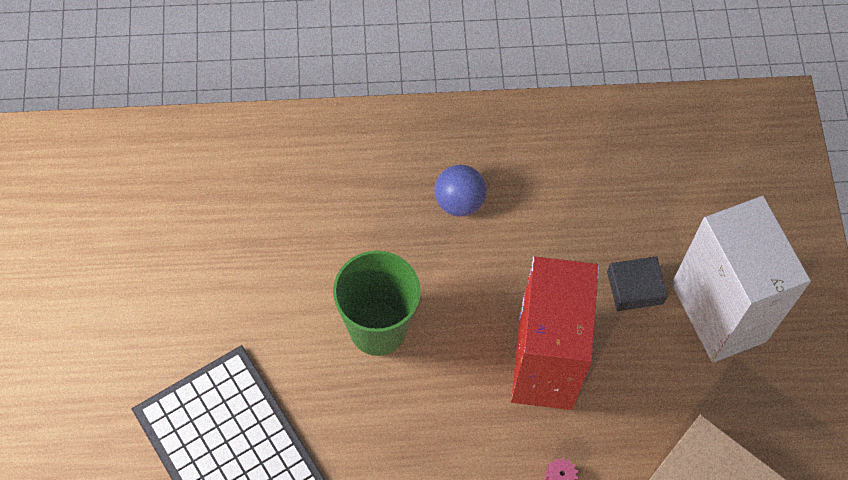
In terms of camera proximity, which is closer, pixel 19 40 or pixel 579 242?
pixel 579 242

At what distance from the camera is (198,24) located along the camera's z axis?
2379mm

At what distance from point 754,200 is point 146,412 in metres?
0.64

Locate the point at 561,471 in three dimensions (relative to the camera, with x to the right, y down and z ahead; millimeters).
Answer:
(138, 233, 1356)

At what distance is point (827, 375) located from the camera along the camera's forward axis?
1421 millimetres

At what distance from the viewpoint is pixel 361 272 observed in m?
1.38

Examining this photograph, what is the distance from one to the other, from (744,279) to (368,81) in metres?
1.17

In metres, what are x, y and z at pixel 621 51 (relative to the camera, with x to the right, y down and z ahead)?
(0.348, -0.332, 2.373)

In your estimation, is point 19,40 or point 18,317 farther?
point 19,40

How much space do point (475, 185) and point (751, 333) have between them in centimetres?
32.6

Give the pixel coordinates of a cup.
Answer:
(377,300)

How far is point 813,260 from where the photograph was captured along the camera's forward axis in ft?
4.84

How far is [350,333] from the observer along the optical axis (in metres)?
1.38

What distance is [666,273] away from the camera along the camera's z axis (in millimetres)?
1465

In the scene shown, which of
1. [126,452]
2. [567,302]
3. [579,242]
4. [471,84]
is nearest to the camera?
[567,302]

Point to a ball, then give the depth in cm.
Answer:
(460, 190), 144.2 cm

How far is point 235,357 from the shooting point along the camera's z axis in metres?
1.40

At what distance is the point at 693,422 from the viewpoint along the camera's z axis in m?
1.40

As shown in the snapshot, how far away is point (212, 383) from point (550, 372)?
1.155 feet
